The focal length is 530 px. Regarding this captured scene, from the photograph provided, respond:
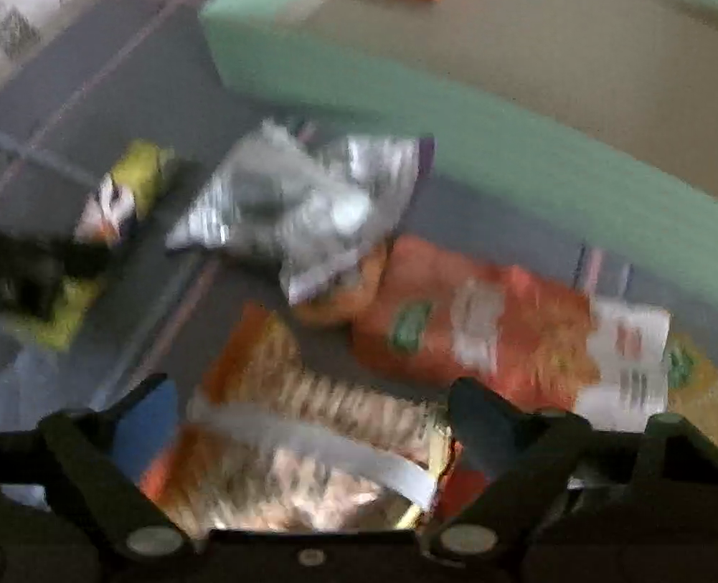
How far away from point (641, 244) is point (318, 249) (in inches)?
5.29

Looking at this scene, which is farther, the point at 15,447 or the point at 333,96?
the point at 333,96

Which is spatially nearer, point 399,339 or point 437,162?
point 399,339

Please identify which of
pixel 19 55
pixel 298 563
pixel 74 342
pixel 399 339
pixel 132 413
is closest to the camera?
pixel 298 563

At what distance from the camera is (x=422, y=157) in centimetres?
21.1

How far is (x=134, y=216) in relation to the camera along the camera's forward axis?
237 millimetres

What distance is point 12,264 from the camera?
0.465ft

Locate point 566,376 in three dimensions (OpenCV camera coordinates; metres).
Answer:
(0.072, 0.030, 0.173)

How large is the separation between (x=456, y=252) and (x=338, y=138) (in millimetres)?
86

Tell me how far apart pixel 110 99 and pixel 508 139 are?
24.3 cm

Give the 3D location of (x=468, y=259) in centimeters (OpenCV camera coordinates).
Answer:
(4.6, -1.3, 22.2)

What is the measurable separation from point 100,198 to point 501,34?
24.4cm

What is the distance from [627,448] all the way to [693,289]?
0.164 meters

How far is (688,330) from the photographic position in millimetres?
201

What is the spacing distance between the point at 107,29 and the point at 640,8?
15.33 inches

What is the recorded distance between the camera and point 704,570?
1.81 inches

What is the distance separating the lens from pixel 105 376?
0.213 metres

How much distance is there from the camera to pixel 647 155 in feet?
0.785

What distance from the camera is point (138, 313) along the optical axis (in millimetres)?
226

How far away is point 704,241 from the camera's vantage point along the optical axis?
0.177 m

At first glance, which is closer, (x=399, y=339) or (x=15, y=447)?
(x=15, y=447)

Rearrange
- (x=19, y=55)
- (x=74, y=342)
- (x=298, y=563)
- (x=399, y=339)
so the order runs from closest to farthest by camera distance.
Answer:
(x=298, y=563), (x=399, y=339), (x=74, y=342), (x=19, y=55)

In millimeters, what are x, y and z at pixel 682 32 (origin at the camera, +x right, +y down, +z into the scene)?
(225, -168, 282)
